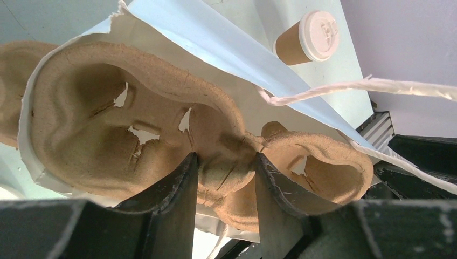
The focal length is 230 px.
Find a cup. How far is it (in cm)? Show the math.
Pixel: (306, 43)
Edges: (295, 24), (324, 60)
Size in the image = √((324 − 295)² + (60 − 24)²) = 46 px
True size ≈ 8.3 cm
Depth = focal length × true size ÷ size in the image = 230 × 8.3 ÷ 46 = 41.5 cm
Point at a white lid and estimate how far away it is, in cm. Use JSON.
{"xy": [318, 27], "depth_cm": 40.5}
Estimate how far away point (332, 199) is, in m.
0.173
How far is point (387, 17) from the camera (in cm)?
60.6
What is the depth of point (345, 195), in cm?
17.3
